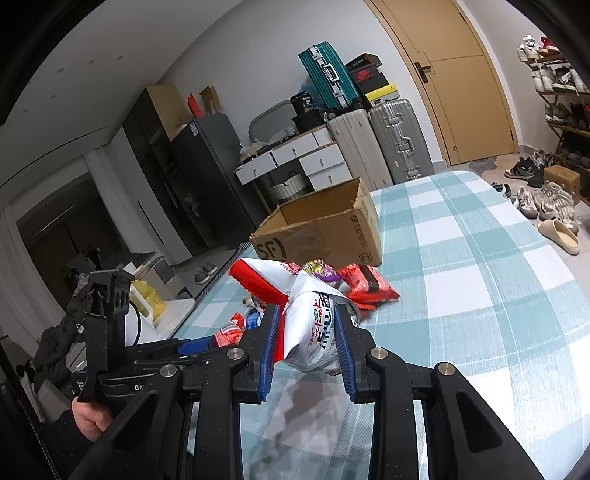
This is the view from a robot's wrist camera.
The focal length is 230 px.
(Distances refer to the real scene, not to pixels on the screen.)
The point at (180,224) lies at a distance from the point at (146,115) of about 5.8 feet.
Going straight from the point at (489,175) to the point at (116,199) covers 16.4 feet.
Of the point at (489,175) and the point at (146,115), the more remote from the camera is the point at (146,115).
The estimated depth of the point at (180,224) from the camera is 10.0 feet.
